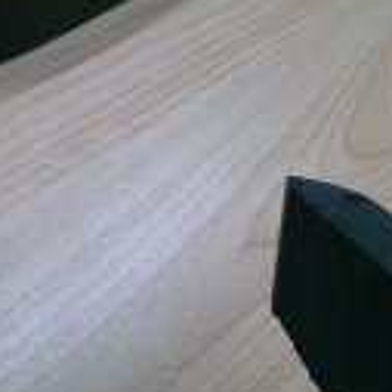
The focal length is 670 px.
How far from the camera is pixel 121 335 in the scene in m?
0.148

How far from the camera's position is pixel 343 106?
0.213 m

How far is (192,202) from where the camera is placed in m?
0.177

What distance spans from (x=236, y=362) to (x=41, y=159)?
0.073m

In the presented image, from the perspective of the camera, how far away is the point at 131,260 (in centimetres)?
16.1

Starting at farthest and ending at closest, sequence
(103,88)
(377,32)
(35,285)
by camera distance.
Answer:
(377,32), (103,88), (35,285)

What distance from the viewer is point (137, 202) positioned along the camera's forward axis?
0.173 metres

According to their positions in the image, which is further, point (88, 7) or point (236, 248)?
point (88, 7)

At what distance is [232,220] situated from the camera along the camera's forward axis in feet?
0.575

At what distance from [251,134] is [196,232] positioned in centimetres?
4.1

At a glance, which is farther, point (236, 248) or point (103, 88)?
point (103, 88)

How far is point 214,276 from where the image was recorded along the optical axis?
0.536 feet

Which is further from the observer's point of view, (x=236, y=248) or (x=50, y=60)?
(x=50, y=60)

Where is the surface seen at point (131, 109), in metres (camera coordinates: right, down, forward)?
(-0.019, -0.025, 0.195)

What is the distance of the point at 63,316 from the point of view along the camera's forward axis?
148 mm

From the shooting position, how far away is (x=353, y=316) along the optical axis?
88 millimetres

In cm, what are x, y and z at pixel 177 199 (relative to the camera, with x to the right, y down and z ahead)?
(-0.6, 0.1, 17.6)

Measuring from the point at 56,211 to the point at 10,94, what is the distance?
4.7cm

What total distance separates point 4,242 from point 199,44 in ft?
0.327

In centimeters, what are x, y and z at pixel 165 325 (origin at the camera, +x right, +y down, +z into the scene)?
(-0.7, 2.9, 15.2)

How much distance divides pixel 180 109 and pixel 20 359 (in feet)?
0.299

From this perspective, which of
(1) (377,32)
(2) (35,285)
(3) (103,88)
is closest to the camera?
(2) (35,285)

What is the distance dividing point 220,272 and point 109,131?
0.174ft
